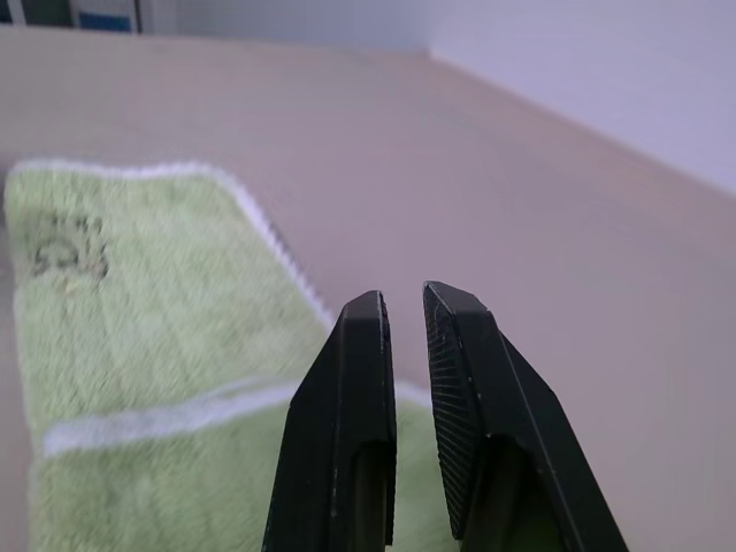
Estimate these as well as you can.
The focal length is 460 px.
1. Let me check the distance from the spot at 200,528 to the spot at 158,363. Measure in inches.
around 2.9 inches
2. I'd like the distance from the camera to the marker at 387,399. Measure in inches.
There isn't a marker in this view.
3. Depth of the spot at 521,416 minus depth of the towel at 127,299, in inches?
around -5.9 inches
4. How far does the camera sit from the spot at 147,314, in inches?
around 8.1 inches
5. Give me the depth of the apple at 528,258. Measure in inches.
I don't see the apple anywhere in the frame.
